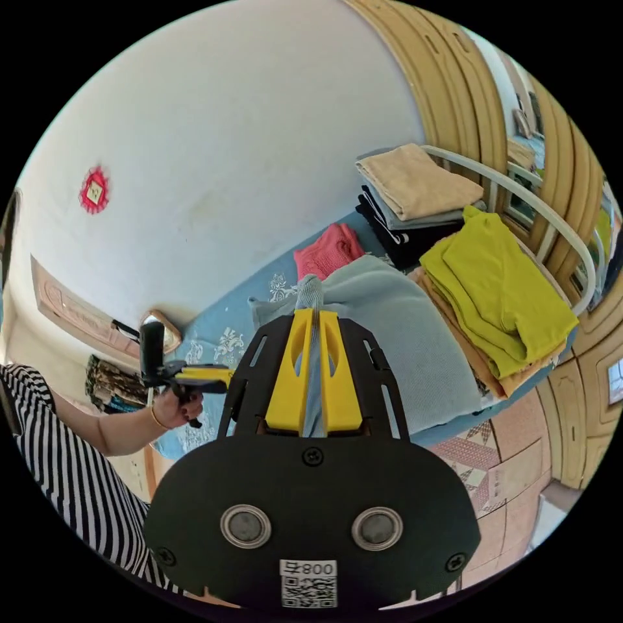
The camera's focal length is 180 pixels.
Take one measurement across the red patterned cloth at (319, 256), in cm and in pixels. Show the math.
Physical span ≈ 28.9 cm
Opposite edges: (297, 270), (356, 234)
Span in the image = sqrt((356 - 297)^2 + (270 - 234)^2) = 69 px
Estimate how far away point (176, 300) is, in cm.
115.6
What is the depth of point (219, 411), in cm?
78.0
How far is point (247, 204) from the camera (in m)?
0.800
